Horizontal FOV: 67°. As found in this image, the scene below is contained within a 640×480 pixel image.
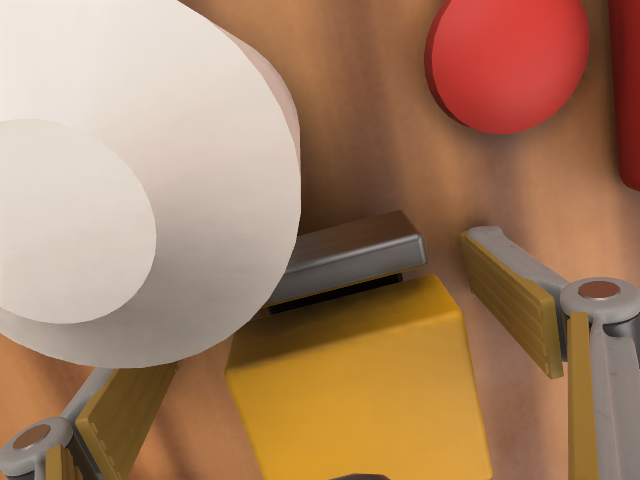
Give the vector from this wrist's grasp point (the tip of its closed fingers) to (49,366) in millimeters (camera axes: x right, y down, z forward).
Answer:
(-101, 22, 13)

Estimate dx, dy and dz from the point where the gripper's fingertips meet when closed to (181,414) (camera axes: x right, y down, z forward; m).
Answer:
(-0.054, 0.044, 0.023)

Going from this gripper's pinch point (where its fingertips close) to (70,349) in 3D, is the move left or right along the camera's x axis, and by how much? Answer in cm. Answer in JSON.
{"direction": "left", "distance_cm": 4.1}

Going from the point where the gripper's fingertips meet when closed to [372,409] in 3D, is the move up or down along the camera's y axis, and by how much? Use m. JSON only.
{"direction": "down", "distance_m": 0.018}

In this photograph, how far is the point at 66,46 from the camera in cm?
6.5

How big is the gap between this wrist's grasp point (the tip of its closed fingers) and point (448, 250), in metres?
0.054

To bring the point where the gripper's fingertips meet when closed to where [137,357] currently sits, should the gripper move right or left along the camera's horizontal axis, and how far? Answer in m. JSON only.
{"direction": "left", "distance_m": 0.031}

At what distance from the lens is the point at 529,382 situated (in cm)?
19.6

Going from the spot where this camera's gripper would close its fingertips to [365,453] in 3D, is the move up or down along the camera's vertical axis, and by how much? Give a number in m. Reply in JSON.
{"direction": "down", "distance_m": 0.031}

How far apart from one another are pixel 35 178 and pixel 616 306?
0.374 feet

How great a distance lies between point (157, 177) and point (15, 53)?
0.026m

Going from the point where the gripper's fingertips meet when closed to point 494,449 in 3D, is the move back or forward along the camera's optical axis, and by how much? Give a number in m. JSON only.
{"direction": "forward", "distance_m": 0.035}

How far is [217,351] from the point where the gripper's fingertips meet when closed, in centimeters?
4.3

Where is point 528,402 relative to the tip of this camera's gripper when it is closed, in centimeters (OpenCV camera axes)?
(8.7, 4.0, 2.8)

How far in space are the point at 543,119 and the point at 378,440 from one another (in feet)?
0.357

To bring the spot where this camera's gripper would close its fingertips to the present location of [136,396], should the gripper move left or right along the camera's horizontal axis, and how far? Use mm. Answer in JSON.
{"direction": "left", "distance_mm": 56}

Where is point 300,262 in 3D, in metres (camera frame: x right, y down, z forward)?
(-0.005, 0.006, 0.128)

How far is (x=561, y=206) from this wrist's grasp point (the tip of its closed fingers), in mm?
96

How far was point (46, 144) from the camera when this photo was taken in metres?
0.059

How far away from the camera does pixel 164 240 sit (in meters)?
0.065
